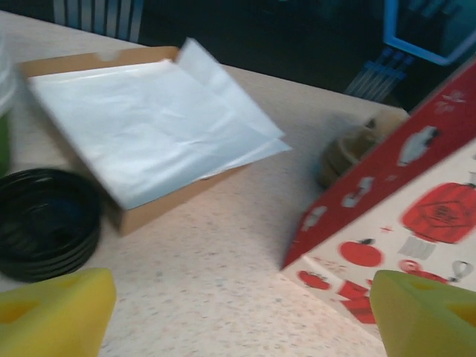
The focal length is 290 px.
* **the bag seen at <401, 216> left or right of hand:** right
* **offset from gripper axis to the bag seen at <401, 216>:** right: 12.5cm and down: 5.6cm
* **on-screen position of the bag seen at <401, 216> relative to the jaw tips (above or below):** above
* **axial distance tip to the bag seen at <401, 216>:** 12.2cm
